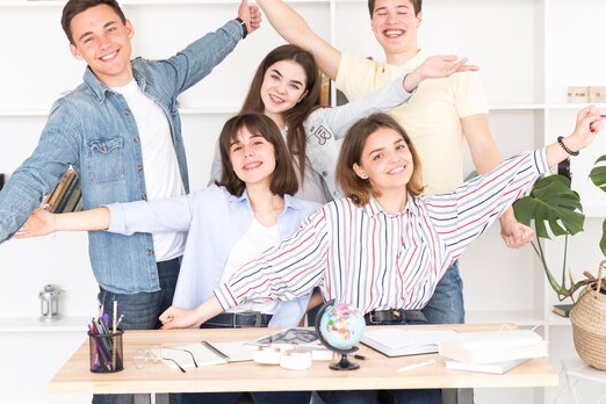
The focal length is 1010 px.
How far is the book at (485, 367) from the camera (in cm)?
233.0
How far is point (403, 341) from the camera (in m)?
2.510
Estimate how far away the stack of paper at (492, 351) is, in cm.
235.0
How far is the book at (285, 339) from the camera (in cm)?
255.5
